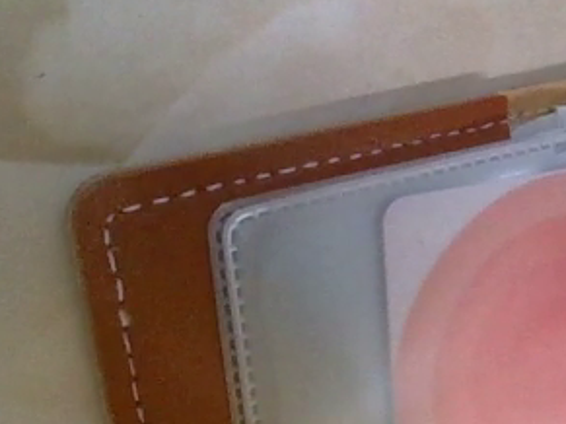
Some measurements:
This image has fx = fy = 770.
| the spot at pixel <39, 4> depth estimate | 2.9 in |
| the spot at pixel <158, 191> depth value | 3.2 in |
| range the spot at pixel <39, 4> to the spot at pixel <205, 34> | 0.7 in |
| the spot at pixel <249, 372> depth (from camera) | 3.5 in |
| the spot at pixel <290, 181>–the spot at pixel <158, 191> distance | 0.6 in |
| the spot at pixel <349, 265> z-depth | 3.5 in |
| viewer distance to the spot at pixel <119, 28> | 3.1 in |
